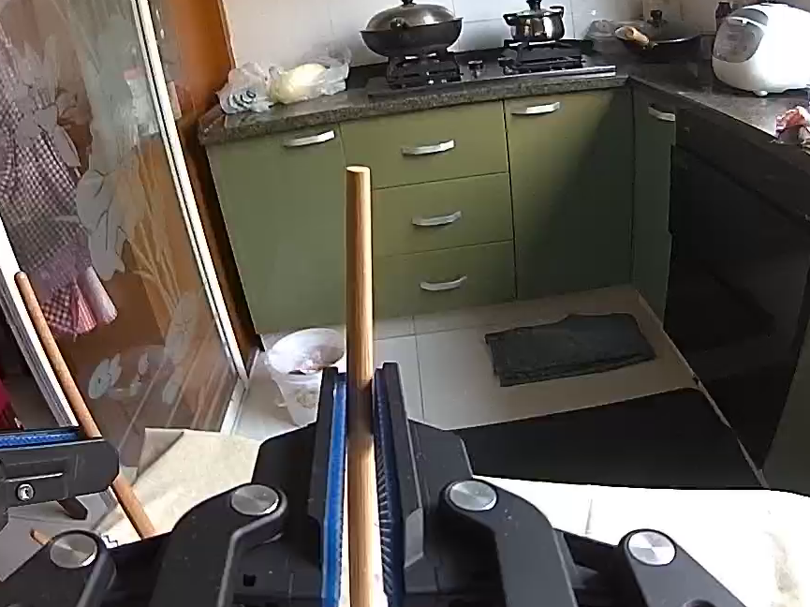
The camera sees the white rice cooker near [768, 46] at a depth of 3.3ft.
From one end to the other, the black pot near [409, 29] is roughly 0.8ft.
